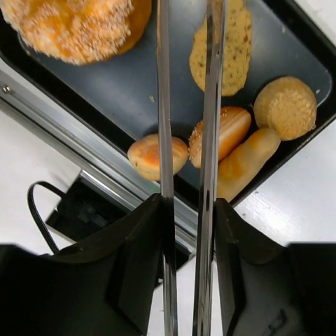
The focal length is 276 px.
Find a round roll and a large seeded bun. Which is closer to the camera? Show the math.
Round roll: pixel (286, 106), depth ≈ 27.5 cm
Large seeded bun: pixel (80, 24), depth ≈ 22.7 cm
Depths: 22.7 < 27.5
Answer: large seeded bun
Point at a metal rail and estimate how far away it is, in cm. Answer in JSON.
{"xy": [45, 105], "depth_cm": 34.2}
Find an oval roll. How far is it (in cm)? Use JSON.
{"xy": [230, 126], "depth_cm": 28.0}
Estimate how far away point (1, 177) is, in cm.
38.3
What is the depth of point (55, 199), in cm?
39.2
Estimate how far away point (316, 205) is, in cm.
36.5
